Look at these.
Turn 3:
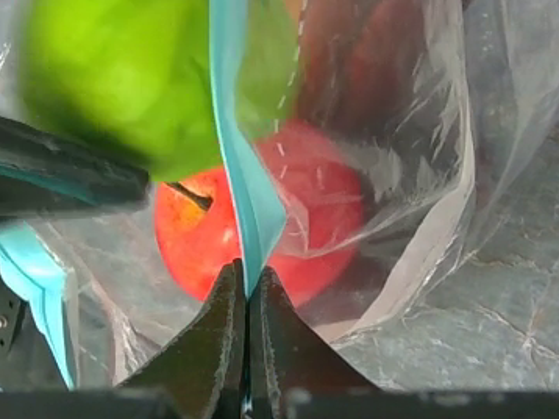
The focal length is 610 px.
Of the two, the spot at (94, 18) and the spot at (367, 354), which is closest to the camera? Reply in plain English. Looks like the spot at (94, 18).
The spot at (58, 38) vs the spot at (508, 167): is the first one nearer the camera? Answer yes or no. yes
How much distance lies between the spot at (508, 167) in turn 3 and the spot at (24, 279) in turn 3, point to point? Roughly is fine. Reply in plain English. 24 cm
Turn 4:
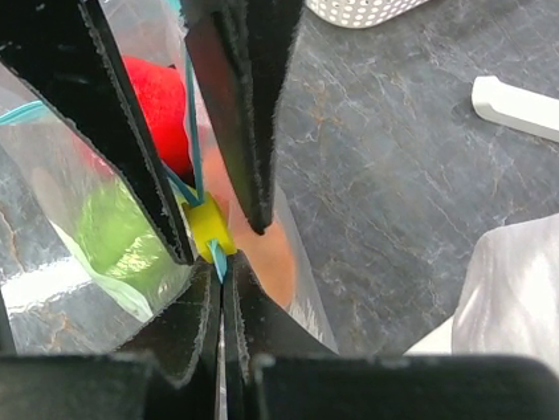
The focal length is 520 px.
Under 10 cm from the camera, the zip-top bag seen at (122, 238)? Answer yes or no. no
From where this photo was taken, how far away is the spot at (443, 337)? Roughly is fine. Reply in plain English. Around 41 cm.
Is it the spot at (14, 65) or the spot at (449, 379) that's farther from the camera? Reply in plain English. The spot at (14, 65) is deeper.
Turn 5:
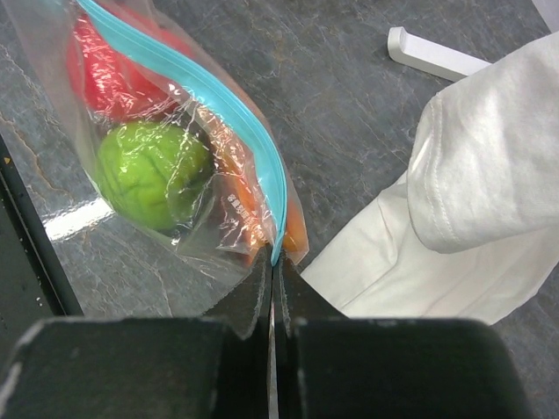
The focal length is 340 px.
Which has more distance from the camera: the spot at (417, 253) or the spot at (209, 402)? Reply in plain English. The spot at (417, 253), it's more distant.
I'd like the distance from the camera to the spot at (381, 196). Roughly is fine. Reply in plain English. About 38 cm.
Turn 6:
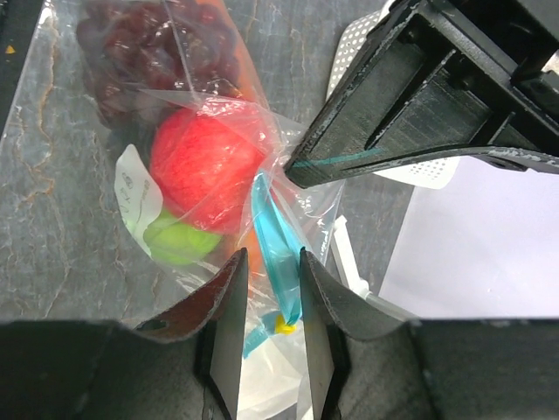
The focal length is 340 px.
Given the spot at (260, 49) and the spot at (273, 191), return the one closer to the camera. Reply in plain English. The spot at (273, 191), it seems.
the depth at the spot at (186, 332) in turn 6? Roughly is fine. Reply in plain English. It's roughly 7 cm from the lens.
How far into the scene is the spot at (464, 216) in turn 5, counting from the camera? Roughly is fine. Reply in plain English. About 15 cm from the camera.
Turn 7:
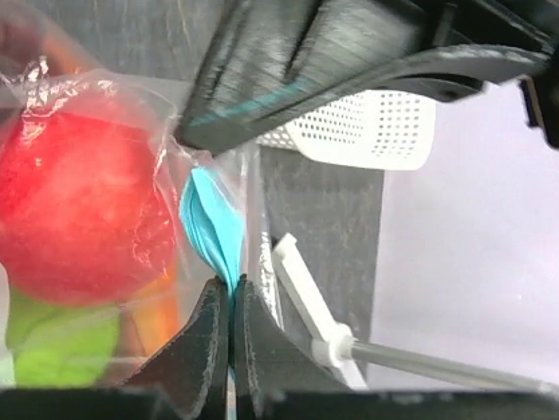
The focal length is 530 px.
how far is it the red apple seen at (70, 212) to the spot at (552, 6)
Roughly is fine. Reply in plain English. approx 18 cm
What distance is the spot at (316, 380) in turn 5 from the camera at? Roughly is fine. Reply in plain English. About 3 cm from the camera.
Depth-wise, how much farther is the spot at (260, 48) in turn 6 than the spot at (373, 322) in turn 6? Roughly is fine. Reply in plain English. Roughly 33 cm farther from the camera.
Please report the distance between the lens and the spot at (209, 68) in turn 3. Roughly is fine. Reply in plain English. Approximately 13 cm.
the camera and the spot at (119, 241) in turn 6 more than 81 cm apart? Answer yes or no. no
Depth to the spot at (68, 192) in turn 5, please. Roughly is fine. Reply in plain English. The spot at (68, 192) in turn 5 sits about 33 cm away.
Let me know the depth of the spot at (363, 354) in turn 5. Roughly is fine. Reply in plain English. About 3 cm from the camera.
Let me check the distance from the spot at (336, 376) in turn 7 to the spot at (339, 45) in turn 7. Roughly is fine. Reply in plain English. Approximately 59 cm.
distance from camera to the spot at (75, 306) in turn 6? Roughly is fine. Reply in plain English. The camera is 33 cm from the spot at (75, 306) in turn 6.
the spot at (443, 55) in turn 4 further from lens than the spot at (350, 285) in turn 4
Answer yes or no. yes
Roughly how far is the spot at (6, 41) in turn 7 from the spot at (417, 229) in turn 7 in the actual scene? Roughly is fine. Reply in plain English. Best guess: 61 cm.
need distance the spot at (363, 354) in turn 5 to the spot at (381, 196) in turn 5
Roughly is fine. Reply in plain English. Somewhere around 36 cm.
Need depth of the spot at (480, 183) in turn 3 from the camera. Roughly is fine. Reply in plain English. It's about 33 cm away.
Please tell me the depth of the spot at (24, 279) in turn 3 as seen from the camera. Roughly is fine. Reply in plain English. Close to 19 cm.
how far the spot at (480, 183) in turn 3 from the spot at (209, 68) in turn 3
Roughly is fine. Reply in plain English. About 23 cm, straight-line.
